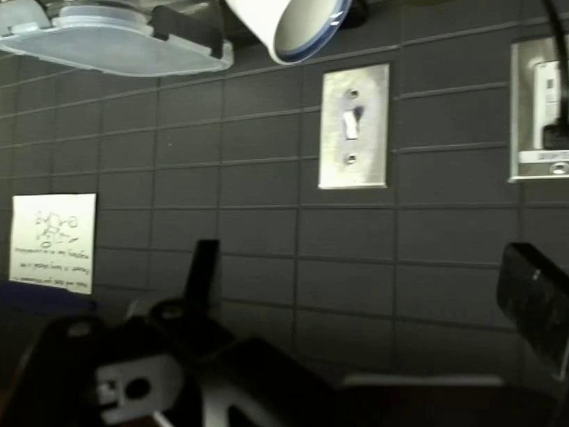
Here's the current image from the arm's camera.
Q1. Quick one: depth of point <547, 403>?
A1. About 9.1 centimetres.

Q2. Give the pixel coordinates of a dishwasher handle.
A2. No dishwasher handle visible.

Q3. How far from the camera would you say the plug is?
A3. About 37.5 centimetres.

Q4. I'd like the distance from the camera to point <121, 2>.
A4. About 37.4 centimetres.

